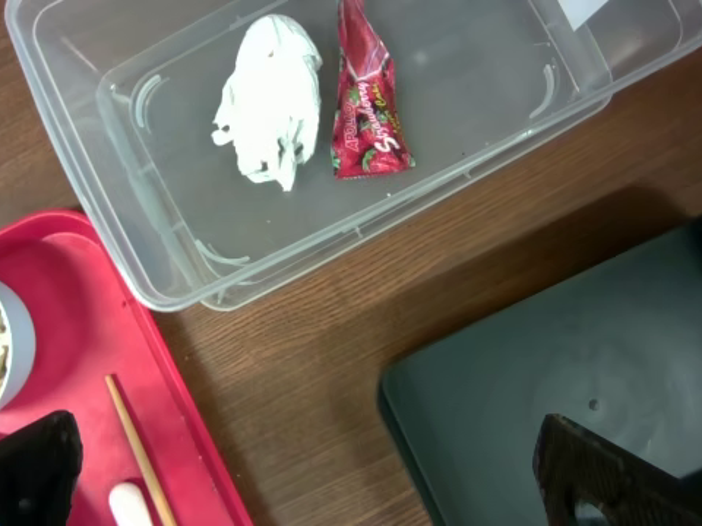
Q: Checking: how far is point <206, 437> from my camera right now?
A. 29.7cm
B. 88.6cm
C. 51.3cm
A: A. 29.7cm
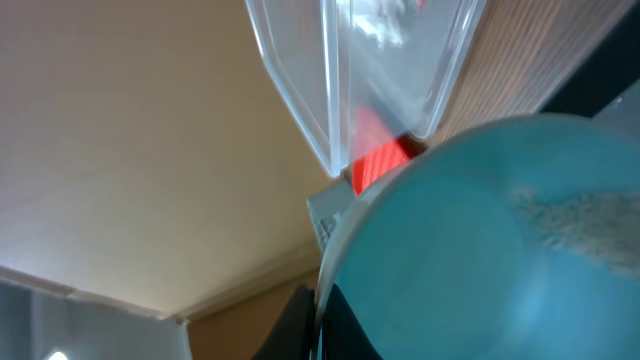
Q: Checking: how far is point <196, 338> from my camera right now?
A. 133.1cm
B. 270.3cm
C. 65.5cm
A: A. 133.1cm
